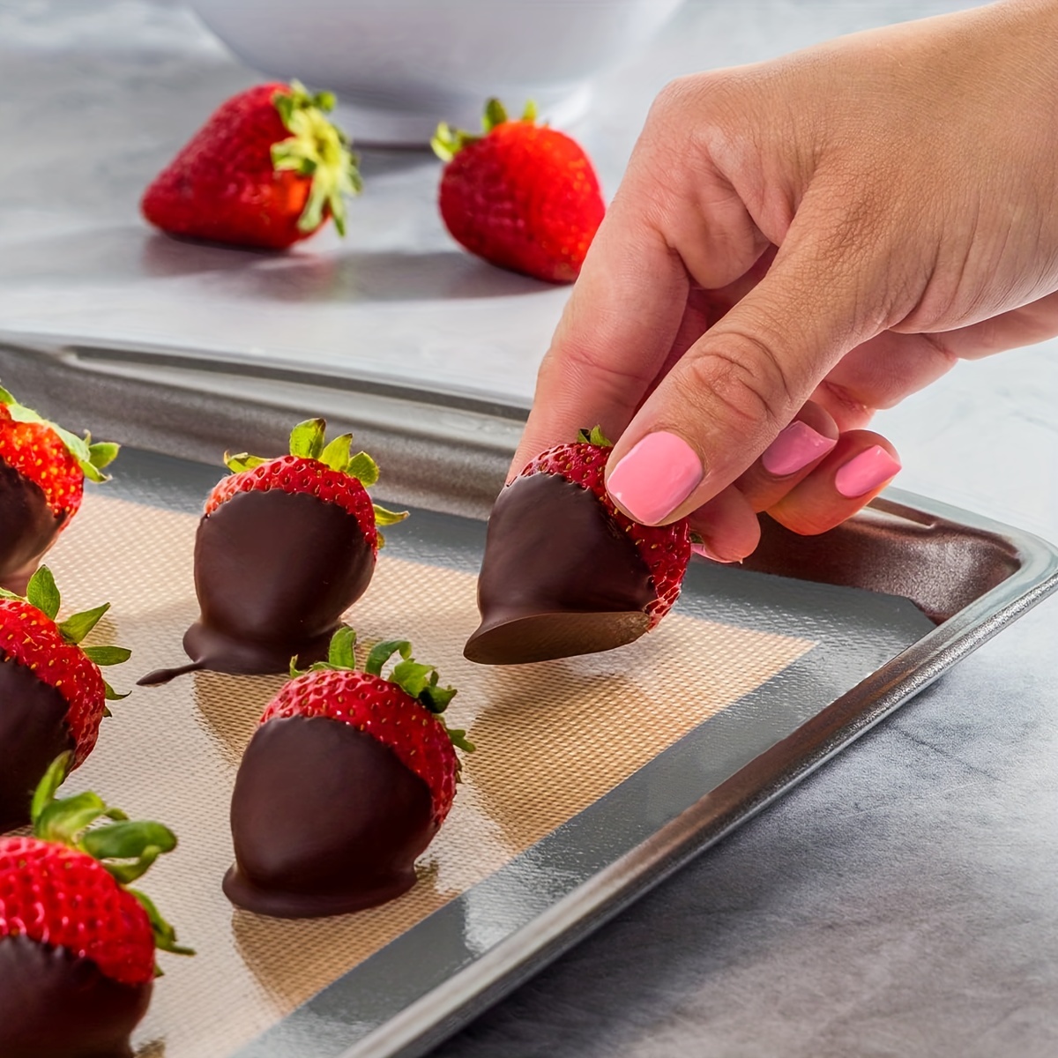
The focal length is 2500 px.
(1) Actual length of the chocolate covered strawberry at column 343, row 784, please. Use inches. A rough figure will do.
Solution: 2 in
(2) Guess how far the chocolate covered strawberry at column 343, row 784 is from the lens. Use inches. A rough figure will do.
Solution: 15 in
